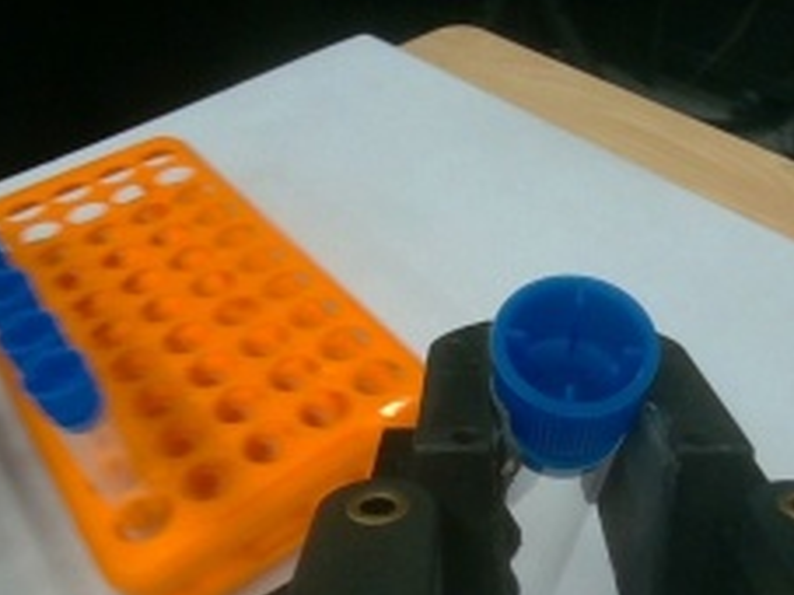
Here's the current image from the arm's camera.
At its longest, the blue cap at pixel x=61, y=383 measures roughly 0.9 inches.
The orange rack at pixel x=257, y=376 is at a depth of 10.9 inches.
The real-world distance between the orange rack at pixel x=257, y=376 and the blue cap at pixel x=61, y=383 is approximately 3.7 inches.
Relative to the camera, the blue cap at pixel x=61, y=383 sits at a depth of 7.4 inches.
